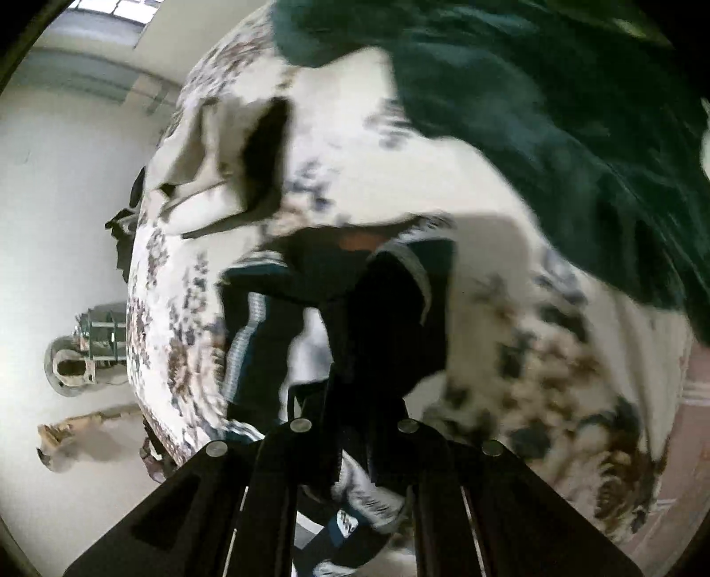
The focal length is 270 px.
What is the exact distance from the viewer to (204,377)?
1.371 ft

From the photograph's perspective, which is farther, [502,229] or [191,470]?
[502,229]

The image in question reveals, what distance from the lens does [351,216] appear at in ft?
0.856

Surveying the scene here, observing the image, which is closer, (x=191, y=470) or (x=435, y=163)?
(x=191, y=470)

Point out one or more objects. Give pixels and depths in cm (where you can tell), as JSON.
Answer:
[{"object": "beige cloth", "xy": [209, 164], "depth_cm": 26.1}, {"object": "dark green garment", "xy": [555, 133]}]

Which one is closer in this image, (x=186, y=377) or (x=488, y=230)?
(x=488, y=230)

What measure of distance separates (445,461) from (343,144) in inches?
12.19

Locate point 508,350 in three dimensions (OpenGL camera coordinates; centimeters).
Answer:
(12.6, -4.0, -18.1)

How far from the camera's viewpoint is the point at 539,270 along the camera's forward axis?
0.169 m

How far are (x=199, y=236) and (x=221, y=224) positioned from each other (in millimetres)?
97

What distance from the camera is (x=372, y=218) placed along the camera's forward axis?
249 millimetres

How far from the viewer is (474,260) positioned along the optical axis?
198mm

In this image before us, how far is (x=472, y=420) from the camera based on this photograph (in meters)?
0.192

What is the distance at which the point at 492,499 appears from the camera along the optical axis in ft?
0.162

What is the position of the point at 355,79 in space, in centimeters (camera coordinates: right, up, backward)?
(0.7, 29.2, -26.0)

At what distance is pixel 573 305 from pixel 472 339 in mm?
92

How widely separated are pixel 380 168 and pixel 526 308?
19.0 centimetres

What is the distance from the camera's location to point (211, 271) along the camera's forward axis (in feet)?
1.334
